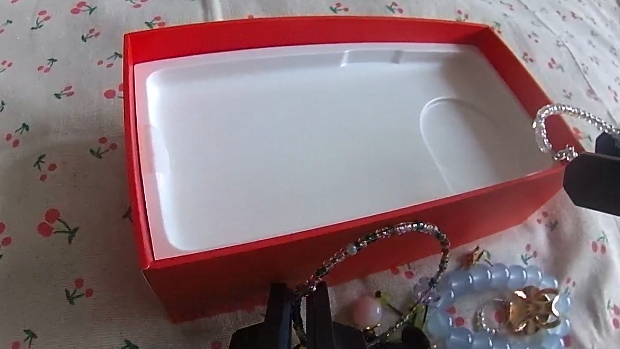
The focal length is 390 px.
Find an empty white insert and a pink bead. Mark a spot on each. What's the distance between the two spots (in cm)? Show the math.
Empty white insert: at (283, 148), depth: about 13.8 cm
Pink bead: at (369, 311), depth: about 14.8 cm
Gap in the image plane: about 7.1 cm
Depth gap = 14.8 - 13.8 = 1.0 cm
Distance = sqrt(gap in the image plane^2 + depth gap^2) = sqrt(7.1^2 + 1.0^2) = 7.2 cm
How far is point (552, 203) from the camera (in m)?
0.191
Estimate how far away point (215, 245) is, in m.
0.113
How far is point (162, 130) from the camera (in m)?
0.130
